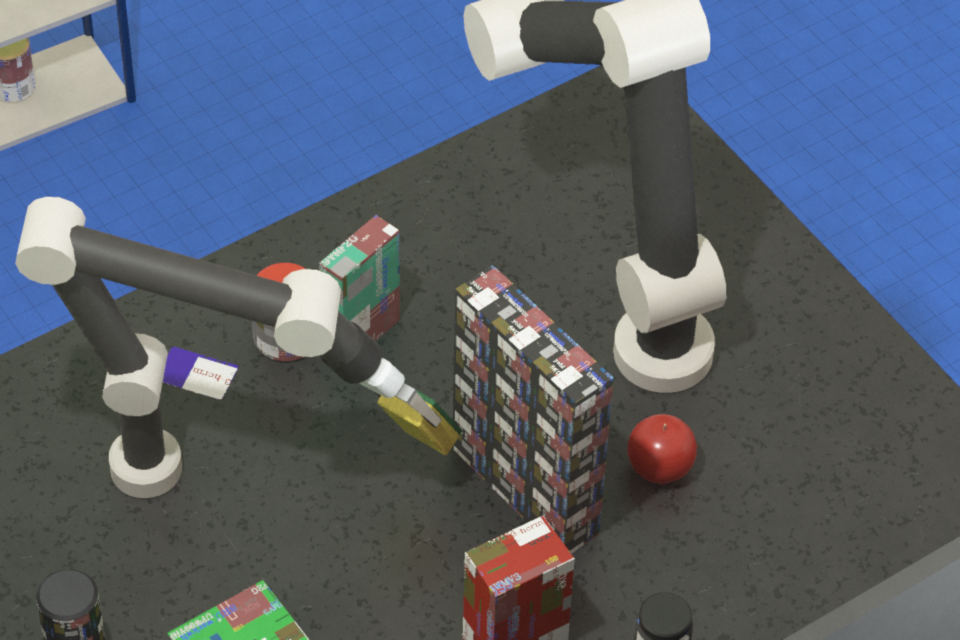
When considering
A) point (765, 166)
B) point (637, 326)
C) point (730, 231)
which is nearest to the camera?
point (637, 326)

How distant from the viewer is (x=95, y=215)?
15.561ft

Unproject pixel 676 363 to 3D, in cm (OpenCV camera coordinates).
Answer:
(23.2, 5.1, 347.7)

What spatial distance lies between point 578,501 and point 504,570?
0.179 meters

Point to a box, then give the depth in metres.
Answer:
[519, 586], 3.118 metres

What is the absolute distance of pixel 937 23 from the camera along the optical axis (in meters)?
5.050

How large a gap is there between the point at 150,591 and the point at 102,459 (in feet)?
0.638

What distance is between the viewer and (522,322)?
3177 mm

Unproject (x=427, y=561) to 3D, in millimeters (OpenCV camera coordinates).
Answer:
(-60, 274, 3337)

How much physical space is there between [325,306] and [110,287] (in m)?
1.638

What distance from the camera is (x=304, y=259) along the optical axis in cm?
361.1

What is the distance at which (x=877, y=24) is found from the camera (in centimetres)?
504.6

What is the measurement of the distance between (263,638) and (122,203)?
164.6cm

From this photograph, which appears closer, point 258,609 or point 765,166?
point 258,609

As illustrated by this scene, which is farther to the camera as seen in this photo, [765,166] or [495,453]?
[765,166]

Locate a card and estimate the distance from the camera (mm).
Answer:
(198, 373), 3497 mm

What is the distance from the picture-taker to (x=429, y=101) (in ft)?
16.120

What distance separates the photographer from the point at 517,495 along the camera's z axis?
3355 mm

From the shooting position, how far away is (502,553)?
123.60 inches
